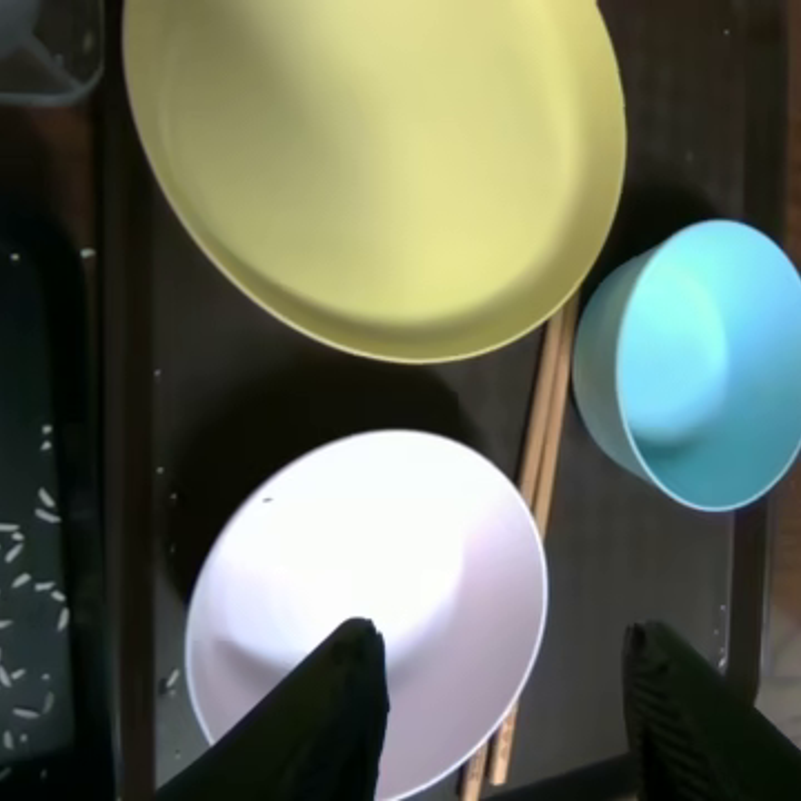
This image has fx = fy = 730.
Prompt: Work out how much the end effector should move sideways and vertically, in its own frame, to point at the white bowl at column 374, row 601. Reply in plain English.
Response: The alignment correction needed for the white bowl at column 374, row 601 in the gripper frame is 4.7 centimetres to the left and 11.6 centimetres down.

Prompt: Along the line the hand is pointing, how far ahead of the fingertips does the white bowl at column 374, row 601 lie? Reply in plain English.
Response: The approach-axis offset between the TCP and the white bowl at column 374, row 601 is 14.1 centimetres.

